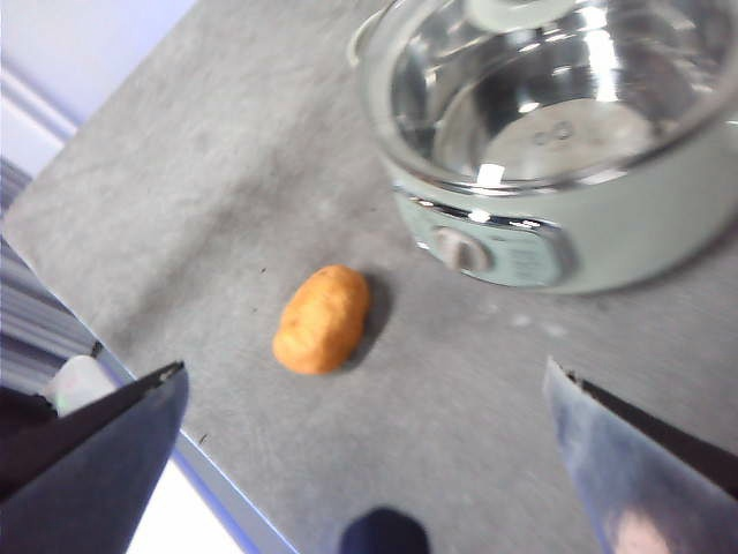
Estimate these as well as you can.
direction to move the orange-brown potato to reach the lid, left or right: right
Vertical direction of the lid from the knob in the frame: up
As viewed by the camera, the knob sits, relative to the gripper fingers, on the right.
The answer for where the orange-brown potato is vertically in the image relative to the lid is down.
